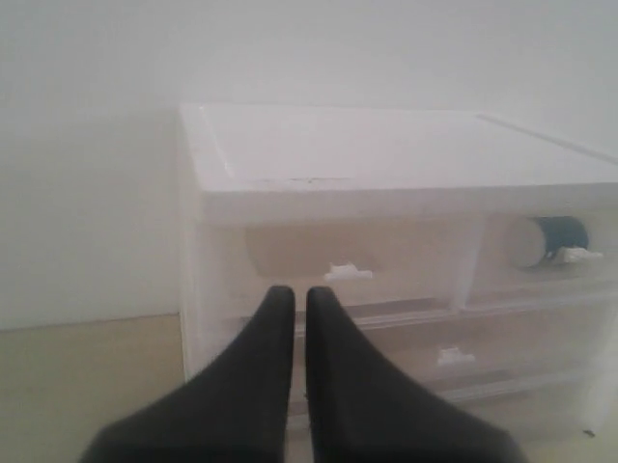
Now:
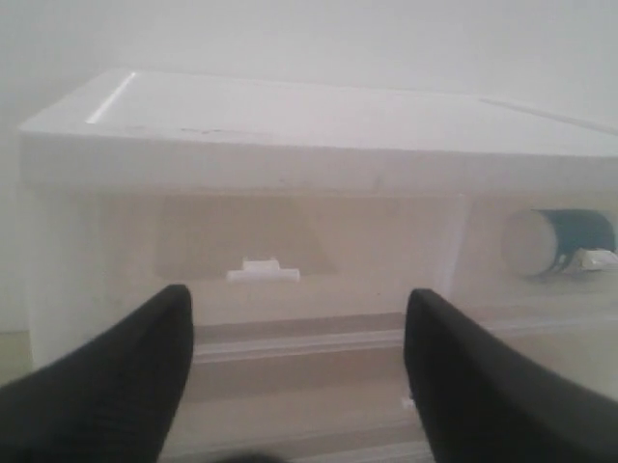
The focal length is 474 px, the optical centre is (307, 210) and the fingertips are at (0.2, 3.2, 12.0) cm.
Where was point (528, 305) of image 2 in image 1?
[524, 289]
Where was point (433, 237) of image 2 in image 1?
[458, 243]
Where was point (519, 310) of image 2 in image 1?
[518, 293]
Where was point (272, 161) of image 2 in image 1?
[356, 200]
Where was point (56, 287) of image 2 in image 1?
[208, 287]
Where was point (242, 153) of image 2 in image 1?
[338, 197]
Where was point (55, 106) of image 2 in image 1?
[194, 161]
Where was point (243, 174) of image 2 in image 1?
[338, 210]
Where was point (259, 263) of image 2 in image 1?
[342, 267]
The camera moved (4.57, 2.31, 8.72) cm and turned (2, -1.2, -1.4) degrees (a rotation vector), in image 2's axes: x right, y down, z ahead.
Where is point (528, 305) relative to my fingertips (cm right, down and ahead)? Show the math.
In image 1: (524, 289)
Lens distortion: small
Without the rotation = (524, 289) rotated by (-2, 1.2, 1.4) degrees = (535, 312)
Disparity in x = 535 - 528 = 7 px, too small to triangulate
Depth by eye ~ 25.5 cm
Right of the camera = (x - centre x) * depth / focal length = (528 - 307) * 25.5 / 474 = 11.9 cm
Down from the camera = (y - centre y) * depth / focal length = (305 - 210) * 25.5 / 474 = 5.1 cm
Offset = (right, down, depth) - fingertips = (11.9, 5.1, 25.5) - (0.2, 3.2, 12.0) = (11.7, 1.9, 13.5) cm
Would the fingertips close on that exact spot? no
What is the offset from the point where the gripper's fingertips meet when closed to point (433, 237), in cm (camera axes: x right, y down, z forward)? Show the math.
In image 1: (458, 243)
Lens distortion: small
Without the rotation = (458, 243) rotated by (-2, 1.2, 1.4) degrees = (468, 264)
Disparity in x = 468 - 433 = 35 px
Pixels from centre = 468 - 307 = 161 px
Depth = (focal length * move right - pixels from centre * move ahead) / disparity = (474 * 4.57 - 161 * 8.72) / 35 = (2166.18 - 1403.92) / 35 = 762.26 / 35 = 21.8 cm
Right of the camera = (x - centre x) * depth / focal length = (433 - 307) * 21.8 / 474 = 5.8 cm
Down from the camera = (y - centre y) * depth / focal length = (237 - 210) * 21.8 / 474 = 1.2 cm
Offset = (right, down, depth) - fingertips = (5.8, 1.2, 21.8) - (0.2, 3.2, 12.0) = (5.6, -2.0, 9.8) cm
Would the fingertips close on that exact spot? no
